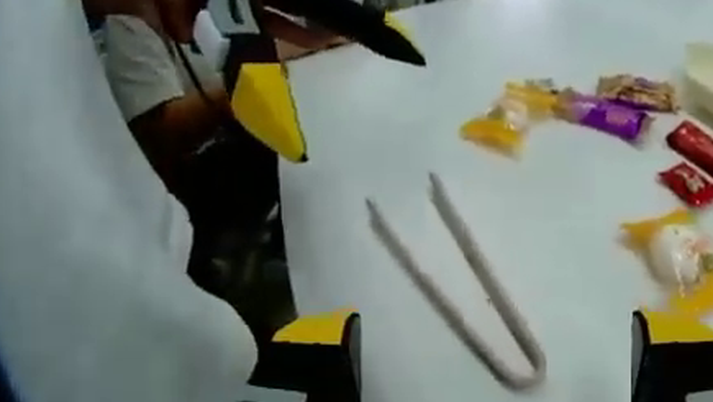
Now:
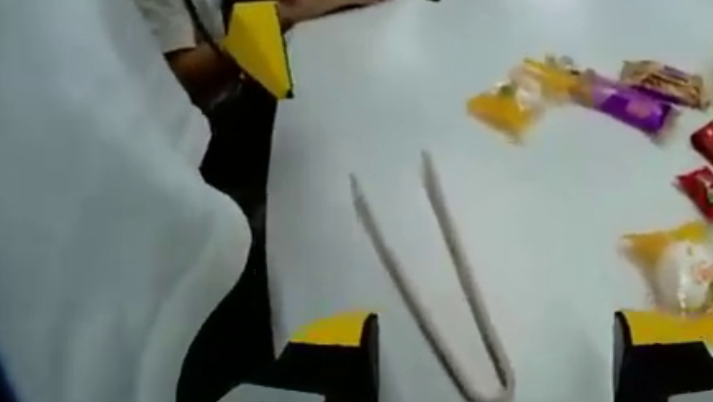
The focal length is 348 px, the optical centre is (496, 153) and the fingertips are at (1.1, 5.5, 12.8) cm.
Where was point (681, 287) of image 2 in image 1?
[675, 264]
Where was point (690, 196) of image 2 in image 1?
[672, 188]
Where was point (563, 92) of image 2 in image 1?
[546, 110]
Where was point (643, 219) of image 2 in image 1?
[632, 210]
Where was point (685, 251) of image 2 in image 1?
[673, 232]
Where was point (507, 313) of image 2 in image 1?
[527, 300]
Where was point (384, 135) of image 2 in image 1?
[389, 163]
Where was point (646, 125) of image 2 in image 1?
[625, 132]
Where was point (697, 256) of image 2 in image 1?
[683, 235]
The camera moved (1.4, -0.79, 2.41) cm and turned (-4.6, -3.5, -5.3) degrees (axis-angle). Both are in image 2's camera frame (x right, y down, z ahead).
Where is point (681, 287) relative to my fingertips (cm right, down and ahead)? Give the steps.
Match in image 1: (675, 264)
Lens distortion: too large to triangulate
Estimated depth ~ 13.4 cm
Right of the camera ~ 8.4 cm
Down from the camera ~ 6.1 cm
From the fingertips = (right, down, depth) - fingertips = (8.4, 6.1, 13.4) - (1.1, 5.5, 12.8) = (7.3, 0.6, 0.6) cm
Between the fingers? no
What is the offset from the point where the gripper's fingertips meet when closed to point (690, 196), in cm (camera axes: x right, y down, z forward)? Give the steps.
Match in image 1: (672, 188)
Lens distortion: noticeable, but triangulation still works here
Without the rotation = (672, 188) rotated by (4.6, 3.5, 5.3) degrees = (695, 178)
Parallax in y = 178 - 196 = -18 px
Pixels from centre = 178 - 153 = 25 px
Depth = (focal length * move down - pixels from centre * move ahead) / parallax = (348 * (-0.79) - 25 * 2.41) / (-18) = (-274.92 - 60.25) / (-18) = -335.17 / (-18) = 18.6 cm
Right of the camera ~ 11.8 cm
Down from the camera ~ 2.6 cm
From the fingertips = (right, down, depth) - fingertips = (11.8, 2.6, 18.6) - (1.1, 5.5, 12.8) = (10.7, -2.9, 5.8) cm
Between the fingers? no
